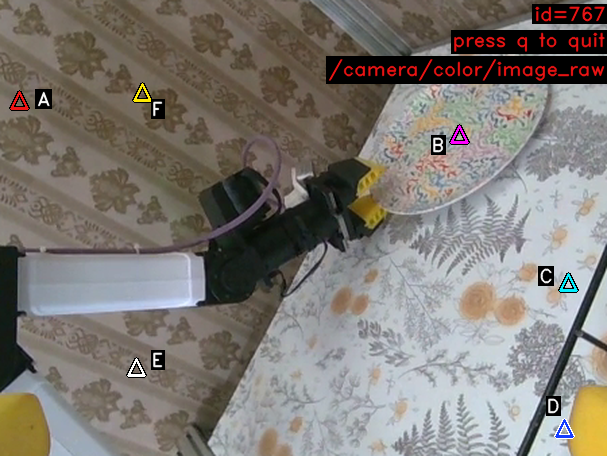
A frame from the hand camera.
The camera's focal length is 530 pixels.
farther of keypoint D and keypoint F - keypoint F
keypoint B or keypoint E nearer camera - keypoint B
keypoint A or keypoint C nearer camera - keypoint C
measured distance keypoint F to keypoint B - 46 cm
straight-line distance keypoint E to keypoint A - 42 cm
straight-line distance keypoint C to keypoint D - 12 cm
